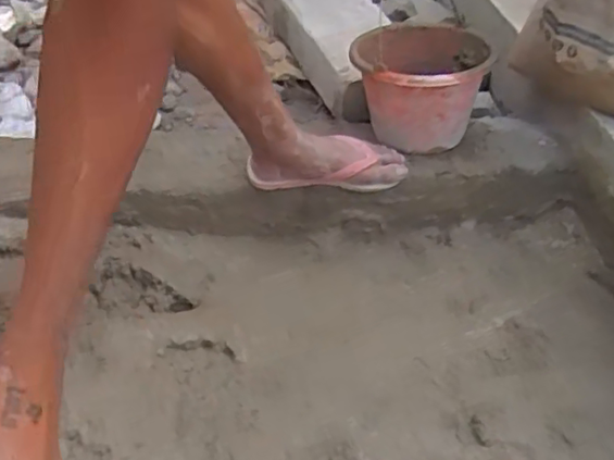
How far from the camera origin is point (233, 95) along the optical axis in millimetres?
868

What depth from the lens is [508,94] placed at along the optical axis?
4.212 feet

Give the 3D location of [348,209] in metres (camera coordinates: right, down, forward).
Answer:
(0.066, -0.033, 1.066)

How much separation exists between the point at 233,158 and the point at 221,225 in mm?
117

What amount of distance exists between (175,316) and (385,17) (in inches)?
34.12

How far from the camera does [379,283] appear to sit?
3.408 ft

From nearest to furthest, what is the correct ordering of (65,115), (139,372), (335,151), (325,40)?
(65,115) < (139,372) < (335,151) < (325,40)

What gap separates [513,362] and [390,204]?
1.026ft

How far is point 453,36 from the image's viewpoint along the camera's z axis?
3.799ft

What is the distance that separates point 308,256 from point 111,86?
72.3cm

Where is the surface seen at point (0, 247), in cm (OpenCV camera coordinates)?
(-45.2, 2.6, 99.2)

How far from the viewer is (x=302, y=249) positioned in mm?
1088

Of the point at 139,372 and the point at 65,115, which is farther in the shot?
the point at 139,372

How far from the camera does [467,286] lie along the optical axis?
3.402 ft

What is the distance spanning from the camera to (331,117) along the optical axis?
50.83 inches

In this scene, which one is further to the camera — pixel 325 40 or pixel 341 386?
pixel 325 40

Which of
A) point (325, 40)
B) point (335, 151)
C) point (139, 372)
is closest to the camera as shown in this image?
point (139, 372)

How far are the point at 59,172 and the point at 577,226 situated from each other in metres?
0.869

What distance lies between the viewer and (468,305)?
1.007m

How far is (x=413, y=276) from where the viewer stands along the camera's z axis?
3.414 ft

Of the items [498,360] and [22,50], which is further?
[22,50]

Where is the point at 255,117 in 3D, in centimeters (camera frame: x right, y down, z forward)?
(-6.9, -15.1, 90.5)

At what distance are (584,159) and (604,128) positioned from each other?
0.064 metres
